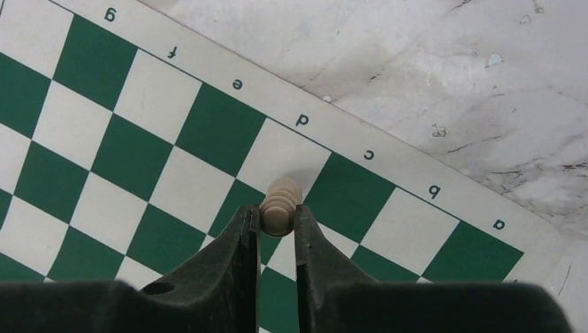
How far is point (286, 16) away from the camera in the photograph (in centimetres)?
18.3

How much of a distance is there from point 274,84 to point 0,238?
19.1cm

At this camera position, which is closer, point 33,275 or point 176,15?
point 176,15

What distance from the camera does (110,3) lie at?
19.0 centimetres

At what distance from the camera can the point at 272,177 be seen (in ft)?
0.66

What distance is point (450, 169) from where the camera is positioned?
190mm

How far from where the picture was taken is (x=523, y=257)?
0.20 meters

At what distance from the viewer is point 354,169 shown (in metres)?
0.20

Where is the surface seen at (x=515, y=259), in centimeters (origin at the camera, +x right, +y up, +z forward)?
(11.4, -4.8, 19.7)

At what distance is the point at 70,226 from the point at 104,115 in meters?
0.07

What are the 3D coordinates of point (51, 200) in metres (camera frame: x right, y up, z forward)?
(-0.139, -0.020, 0.219)

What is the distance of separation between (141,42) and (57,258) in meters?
0.14

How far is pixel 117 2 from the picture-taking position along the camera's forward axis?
18.9 cm

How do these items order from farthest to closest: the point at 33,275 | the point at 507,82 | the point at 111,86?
the point at 33,275 > the point at 111,86 > the point at 507,82

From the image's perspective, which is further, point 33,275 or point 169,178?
point 33,275

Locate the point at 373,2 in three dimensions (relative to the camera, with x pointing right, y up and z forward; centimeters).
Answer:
(3.7, 7.6, 17.7)

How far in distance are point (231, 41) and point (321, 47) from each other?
4.4 cm

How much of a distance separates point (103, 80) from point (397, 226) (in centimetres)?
17.2

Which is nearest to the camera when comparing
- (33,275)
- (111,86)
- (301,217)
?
(301,217)

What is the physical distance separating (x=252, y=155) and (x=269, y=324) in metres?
0.10

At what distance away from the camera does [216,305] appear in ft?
0.20

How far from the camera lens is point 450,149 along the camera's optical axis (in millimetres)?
189

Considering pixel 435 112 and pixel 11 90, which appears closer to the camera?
pixel 435 112
